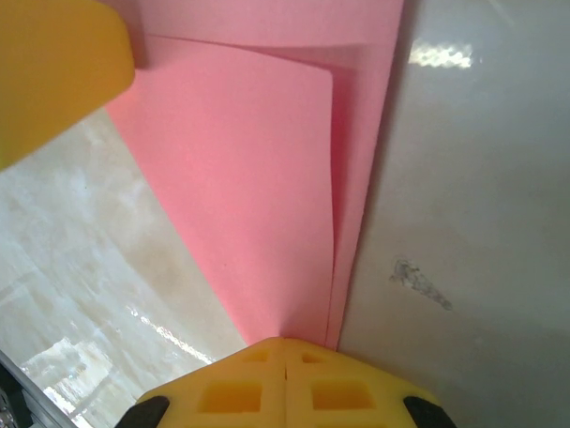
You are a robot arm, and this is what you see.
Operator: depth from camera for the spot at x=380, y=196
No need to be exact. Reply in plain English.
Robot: Judging by eye, the spot at x=380, y=196 is 62 mm from the camera.
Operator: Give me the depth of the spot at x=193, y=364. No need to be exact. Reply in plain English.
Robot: Relative to the camera, the spot at x=193, y=364 sits at a depth of 119 mm.
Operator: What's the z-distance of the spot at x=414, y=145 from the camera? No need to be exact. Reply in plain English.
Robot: Relative to the camera, the spot at x=414, y=145 sits at a depth of 56 mm.
